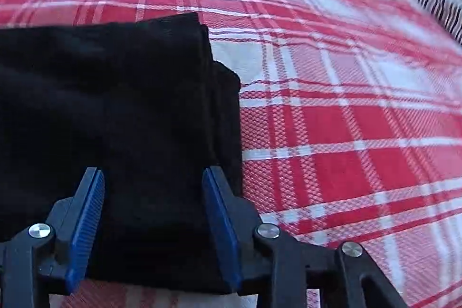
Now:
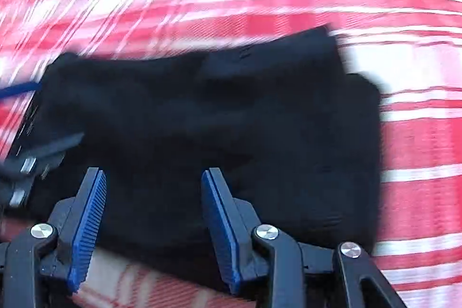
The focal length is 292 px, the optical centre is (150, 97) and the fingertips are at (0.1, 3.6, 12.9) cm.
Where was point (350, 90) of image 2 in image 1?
[216, 75]
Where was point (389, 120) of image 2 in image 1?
[242, 106]
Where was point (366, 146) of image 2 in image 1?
[230, 128]
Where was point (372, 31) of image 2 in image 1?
[231, 29]
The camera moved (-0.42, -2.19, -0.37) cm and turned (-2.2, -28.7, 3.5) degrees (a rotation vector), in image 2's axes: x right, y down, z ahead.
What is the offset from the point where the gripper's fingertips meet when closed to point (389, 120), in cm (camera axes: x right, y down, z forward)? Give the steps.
Match in image 1: (242, 106)
Lens distortion: too large to triangulate
Estimated depth ~ 13.1 cm
Right of the camera ~ 14.3 cm
Down from the camera ~ 1.3 cm
From the fingertips = (right, down, depth) - fingertips = (14.3, 1.3, 13.1) - (0.1, 3.6, 12.9) = (14.2, -2.3, 0.2) cm
If I closed now, would that point be between the fingertips? no
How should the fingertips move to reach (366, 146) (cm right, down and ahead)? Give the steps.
Match in image 1: (230, 128)
Lens distortion: too large to triangulate
Estimated depth ~ 12.3 cm
Right of the camera ~ 11.5 cm
Down from the camera ~ 2.6 cm
From the fingertips = (right, down, depth) - fingertips = (11.5, 2.6, 12.3) - (0.1, 3.6, 12.9) = (11.4, -1.0, -0.6) cm
If I closed now, would that point be between the fingertips? no
